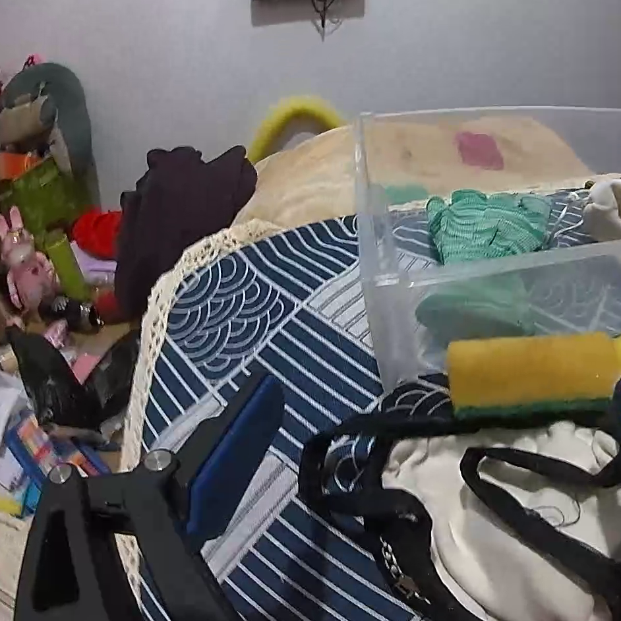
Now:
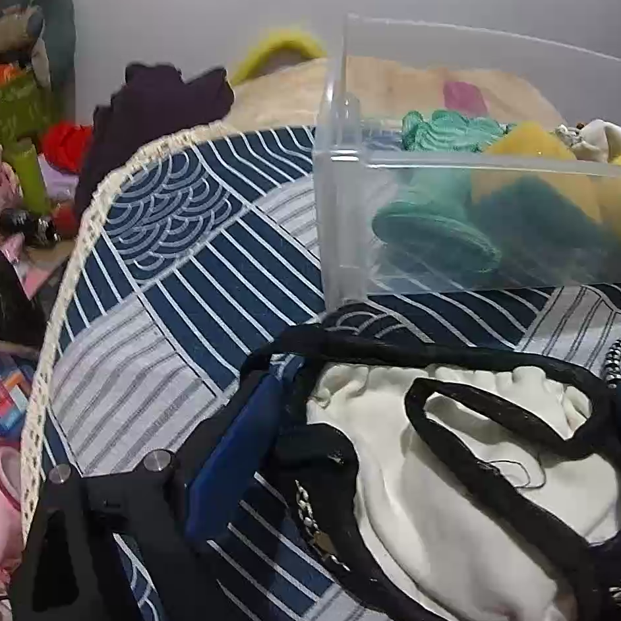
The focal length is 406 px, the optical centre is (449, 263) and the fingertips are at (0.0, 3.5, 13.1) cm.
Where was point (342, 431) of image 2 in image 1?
[412, 493]
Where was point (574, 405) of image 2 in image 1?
[602, 447]
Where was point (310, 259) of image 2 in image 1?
[364, 349]
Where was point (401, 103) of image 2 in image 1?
[419, 165]
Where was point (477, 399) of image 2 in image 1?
[518, 457]
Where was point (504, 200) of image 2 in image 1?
[527, 281]
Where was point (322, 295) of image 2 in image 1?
[379, 380]
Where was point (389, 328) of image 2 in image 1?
[440, 403]
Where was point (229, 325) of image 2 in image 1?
[301, 415]
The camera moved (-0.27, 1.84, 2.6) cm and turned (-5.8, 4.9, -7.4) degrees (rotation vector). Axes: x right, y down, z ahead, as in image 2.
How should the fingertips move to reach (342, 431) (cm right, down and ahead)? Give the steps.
Match in image 1: (412, 493)
Lens distortion: noticeable, but triangulation still works here
Without the rotation = (412, 493) rotated by (5.8, -4.9, 7.4) degrees = (354, 436)
Parallax in x = 354 - 342 = 12 px
Pixels from centre = 354 - 449 = -95 px
Depth = (focal length * move right - pixels from centre * move ahead) / parallax = (406 * (-0.27) - (-95) * 2.6) / 12 = (-109.62 - (-247)) / 12 = 137.38 / 12 = 11.4 cm
Right of the camera: about -3.3 cm
Down from the camera: about 5.2 cm
From the fingertips = (right, down, depth) - fingertips = (-3.3, 5.2, 11.4) - (0.0, 3.5, 13.1) = (-3.3, 1.7, -1.7) cm
Between the fingers? maybe
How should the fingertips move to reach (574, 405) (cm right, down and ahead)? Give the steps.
Match in image 1: (602, 447)
Lens distortion: too large to triangulate
Depth by eye: about 12.2 cm
Right of the camera: about 4.1 cm
Down from the camera: about 4.6 cm
From the fingertips = (right, down, depth) - fingertips = (4.1, 4.6, 12.2) - (0.0, 3.5, 13.1) = (4.1, 1.1, -0.9) cm
Between the fingers? maybe
